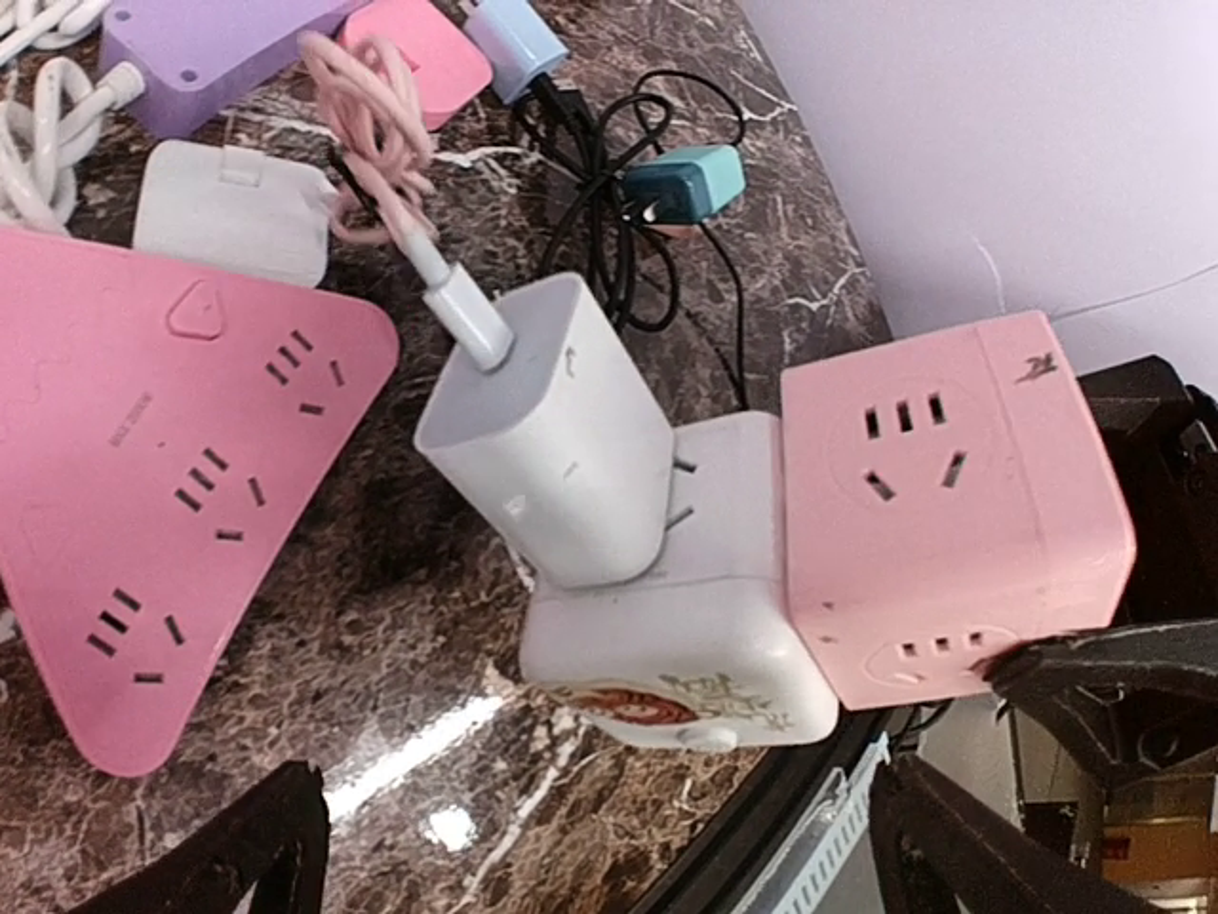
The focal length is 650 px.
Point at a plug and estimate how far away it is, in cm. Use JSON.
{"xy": [562, 438], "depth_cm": 9.8}
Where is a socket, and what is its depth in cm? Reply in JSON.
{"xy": [952, 503], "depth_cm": 9.6}
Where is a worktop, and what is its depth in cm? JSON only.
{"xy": [383, 631], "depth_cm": 20.0}
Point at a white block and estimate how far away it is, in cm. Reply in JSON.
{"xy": [667, 638], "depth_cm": 10.9}
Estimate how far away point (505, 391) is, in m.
0.100
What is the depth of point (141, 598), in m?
0.126
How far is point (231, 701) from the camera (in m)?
0.162
